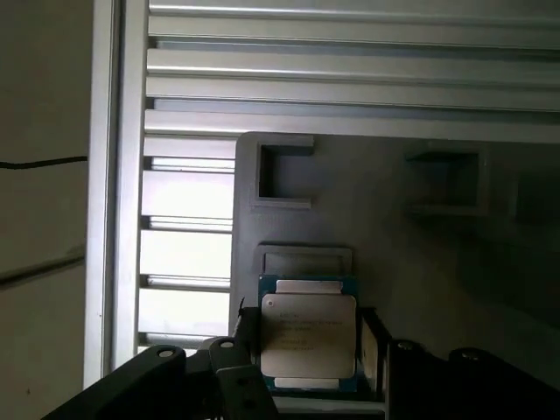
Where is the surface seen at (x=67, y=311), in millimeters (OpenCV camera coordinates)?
(-675, 310, 1084)

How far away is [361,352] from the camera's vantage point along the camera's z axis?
14.8cm

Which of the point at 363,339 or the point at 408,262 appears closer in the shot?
the point at 363,339

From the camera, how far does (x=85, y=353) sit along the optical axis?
0.232 meters

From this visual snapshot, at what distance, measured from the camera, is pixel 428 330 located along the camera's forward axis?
0.222m

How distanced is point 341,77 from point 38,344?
4.246ft

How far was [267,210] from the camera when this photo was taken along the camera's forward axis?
0.220 meters

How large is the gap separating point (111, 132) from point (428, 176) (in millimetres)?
209

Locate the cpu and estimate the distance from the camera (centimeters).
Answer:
(308, 337), 15.3 centimeters

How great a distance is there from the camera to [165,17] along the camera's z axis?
22.5cm

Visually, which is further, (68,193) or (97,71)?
(68,193)

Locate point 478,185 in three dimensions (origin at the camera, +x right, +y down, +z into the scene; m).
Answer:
(0.104, -0.015, 0.181)

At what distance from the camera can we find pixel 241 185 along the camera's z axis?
22.1cm

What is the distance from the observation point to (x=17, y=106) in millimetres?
1053

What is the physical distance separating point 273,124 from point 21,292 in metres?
1.222

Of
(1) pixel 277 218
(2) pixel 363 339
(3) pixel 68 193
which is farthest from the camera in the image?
(3) pixel 68 193

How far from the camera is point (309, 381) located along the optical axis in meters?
0.155

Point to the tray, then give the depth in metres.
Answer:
(393, 253), 0.220 metres

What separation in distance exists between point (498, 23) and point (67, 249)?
1.197m
